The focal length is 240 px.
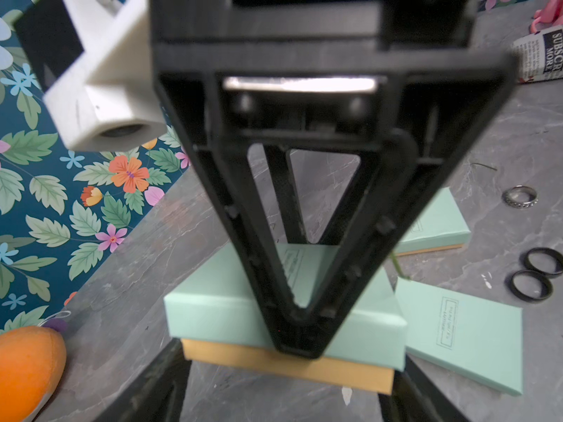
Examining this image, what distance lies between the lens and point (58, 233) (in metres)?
0.453

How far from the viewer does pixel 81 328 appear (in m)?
0.393

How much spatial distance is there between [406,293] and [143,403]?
190mm

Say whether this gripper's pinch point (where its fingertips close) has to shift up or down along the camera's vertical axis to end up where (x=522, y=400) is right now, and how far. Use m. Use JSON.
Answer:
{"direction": "down", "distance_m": 0.067}

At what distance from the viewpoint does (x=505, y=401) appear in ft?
0.514

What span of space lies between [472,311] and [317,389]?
13.8cm

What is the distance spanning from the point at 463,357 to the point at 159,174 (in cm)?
58.5

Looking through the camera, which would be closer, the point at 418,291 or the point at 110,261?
the point at 418,291

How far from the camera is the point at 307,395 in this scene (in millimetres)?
207

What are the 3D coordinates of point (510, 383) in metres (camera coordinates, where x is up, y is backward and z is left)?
(-0.101, -0.144, -0.143)

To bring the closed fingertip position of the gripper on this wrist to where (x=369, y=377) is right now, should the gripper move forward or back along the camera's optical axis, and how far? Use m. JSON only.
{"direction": "back", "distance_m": 0.019}

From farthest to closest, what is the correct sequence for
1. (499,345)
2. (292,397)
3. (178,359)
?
(292,397), (499,345), (178,359)

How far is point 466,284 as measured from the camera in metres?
0.204

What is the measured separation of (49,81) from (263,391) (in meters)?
0.255

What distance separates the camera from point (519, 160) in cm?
24.7

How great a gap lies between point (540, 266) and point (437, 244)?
0.239 ft

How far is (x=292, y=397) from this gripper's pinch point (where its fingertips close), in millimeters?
157

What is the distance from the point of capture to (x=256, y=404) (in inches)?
8.66

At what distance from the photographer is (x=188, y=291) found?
0.281 feet

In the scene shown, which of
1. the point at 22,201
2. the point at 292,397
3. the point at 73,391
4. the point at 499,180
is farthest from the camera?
the point at 22,201

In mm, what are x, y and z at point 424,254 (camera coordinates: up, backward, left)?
(-41, -234, -143)

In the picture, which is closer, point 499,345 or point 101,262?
point 499,345

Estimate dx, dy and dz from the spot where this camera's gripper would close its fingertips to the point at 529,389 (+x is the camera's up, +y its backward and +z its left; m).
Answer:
(-0.061, -0.060, -0.165)

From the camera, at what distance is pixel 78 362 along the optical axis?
0.350m

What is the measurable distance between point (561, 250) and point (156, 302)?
457 mm

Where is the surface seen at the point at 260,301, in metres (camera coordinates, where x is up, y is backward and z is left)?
(-0.025, -0.069, 0.006)

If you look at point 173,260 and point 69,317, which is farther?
point 69,317
